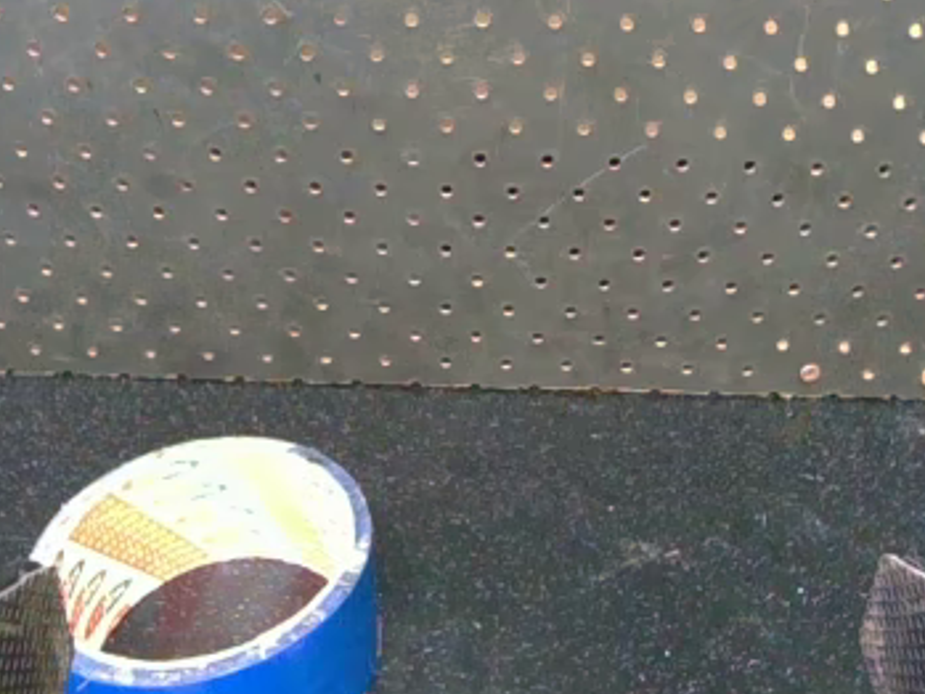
Should a centred tool travel towards or away from the left side of the frame to grab the blue tape roll at (213, 605)? towards
Which side of the image is free of the blue tape roll at (213, 605), right or left? right
